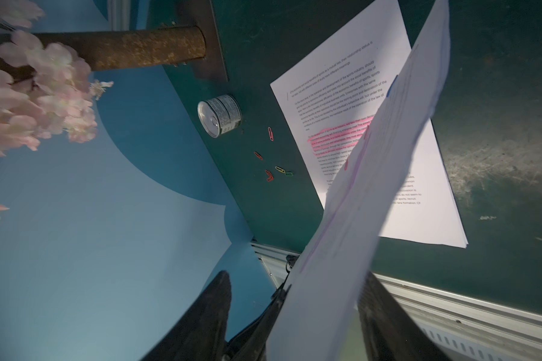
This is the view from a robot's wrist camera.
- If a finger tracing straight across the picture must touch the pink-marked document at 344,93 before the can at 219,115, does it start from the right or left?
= right
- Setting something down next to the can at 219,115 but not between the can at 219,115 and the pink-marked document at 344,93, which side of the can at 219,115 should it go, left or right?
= left
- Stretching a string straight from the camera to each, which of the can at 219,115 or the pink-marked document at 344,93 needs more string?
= the can
